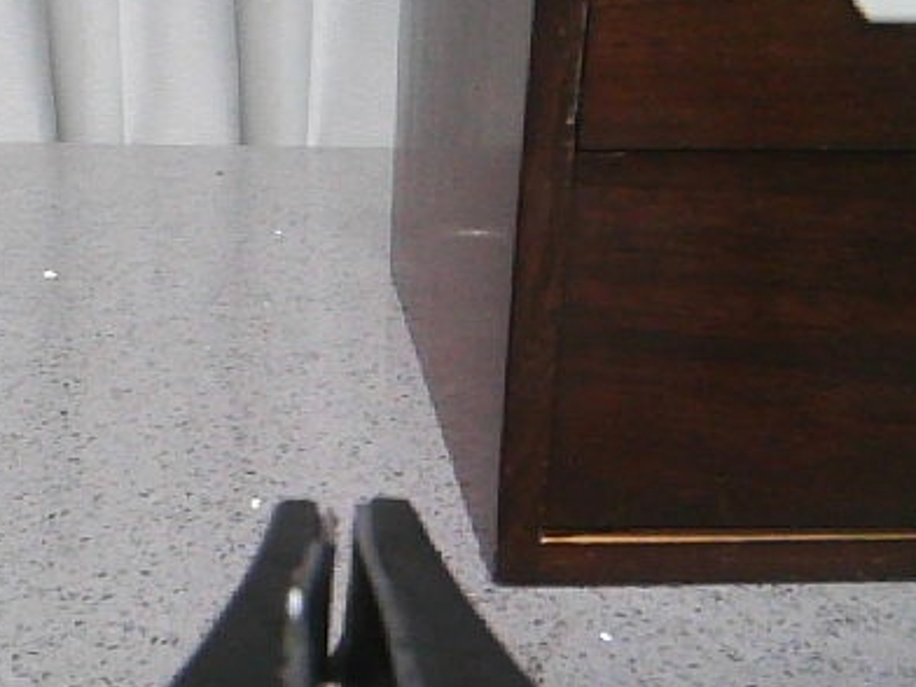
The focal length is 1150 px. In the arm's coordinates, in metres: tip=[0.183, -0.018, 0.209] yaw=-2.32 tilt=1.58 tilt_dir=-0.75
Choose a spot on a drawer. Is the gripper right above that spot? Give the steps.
Drawer: pixel (727, 43)
Where the gripper would land: below the image
Gap right in the image ≈ 0.089 m
Gap up in the image ≈ 0.162 m
Image right, in the arm's axes = (cos(yaw), sin(yaw)) = (cos(-2.32), sin(-2.32)) = (-0.681, -0.732)
Image up, in the arm's axes = (-sin(yaw), cos(yaw)) = (0.732, -0.681)
Move = gap right × image right + gap up × image up = 0.089 × (-0.681, -0.732) + 0.162 × (0.732, -0.681) = (0.058, -0.175) m
Target = tip + move = (0.183, -0.018) + (0.058, -0.175) = (0.241, -0.193) m
Distance to move = √(0.058² + (-0.175)²) = 0.184 m
Lined up (within 0.02 m)? 0.184 ≥ 0.02, so no
